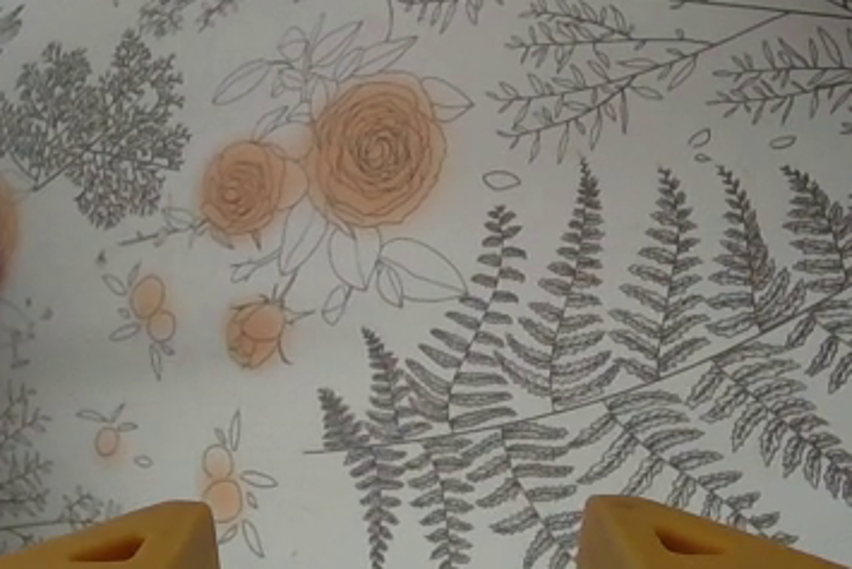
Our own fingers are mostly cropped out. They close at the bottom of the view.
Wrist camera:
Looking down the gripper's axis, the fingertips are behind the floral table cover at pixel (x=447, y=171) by 14.3 cm.
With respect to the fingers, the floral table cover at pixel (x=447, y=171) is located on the right.
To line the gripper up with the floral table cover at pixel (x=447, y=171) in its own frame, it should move 1.3 cm to the right and 2.3 cm down.
